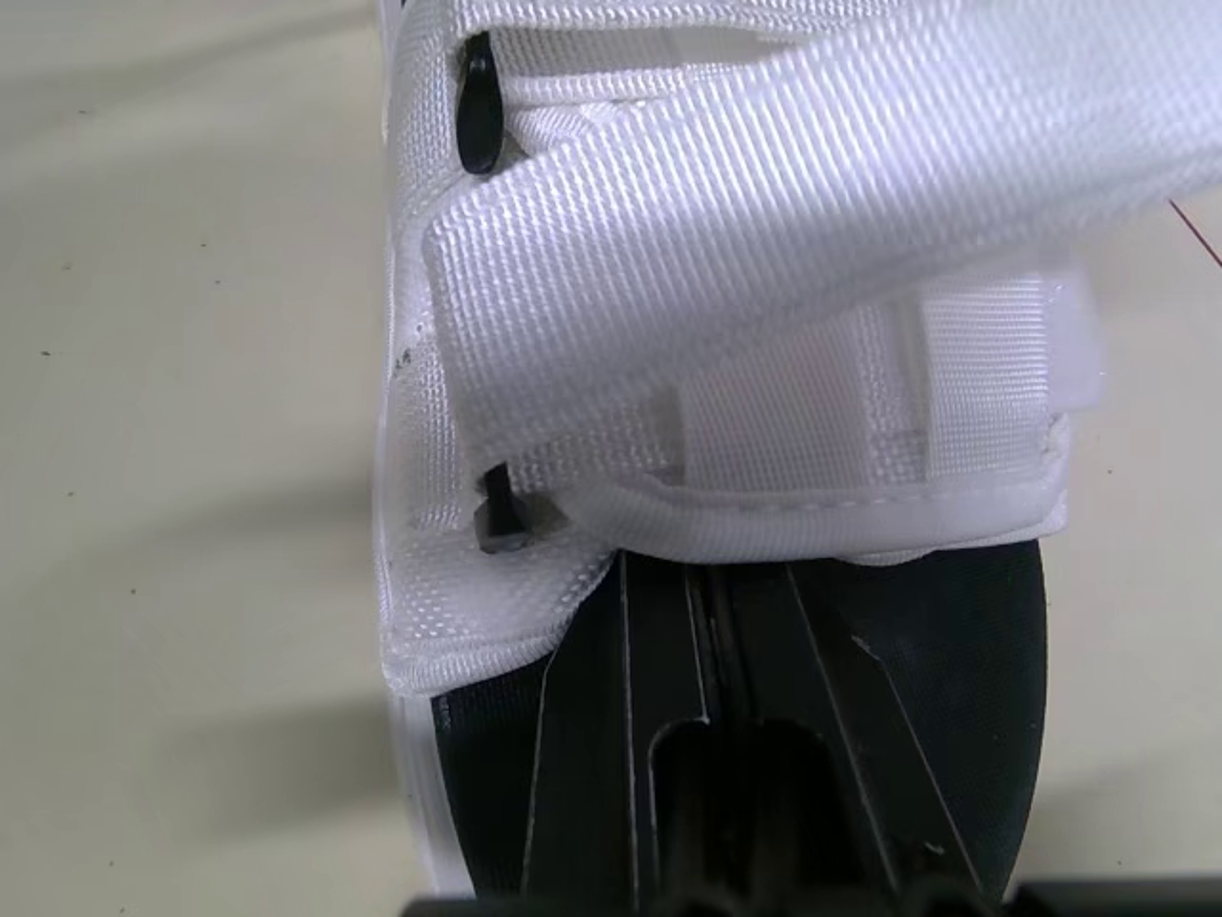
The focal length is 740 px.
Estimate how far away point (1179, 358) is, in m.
0.145
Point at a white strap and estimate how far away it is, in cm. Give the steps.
Pixel: (951, 132)
Endpoints: (776, 58), (870, 298)
Span in the image = sqrt((870 - 776)**2 + (298 - 58)**2) = 258 px
Real span ~ 2.1 cm
Distance = focal length * real span / span in the image = 740 * 2.1 / 258 = 6.0 cm
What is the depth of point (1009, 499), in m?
0.081
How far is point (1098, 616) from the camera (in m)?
0.117
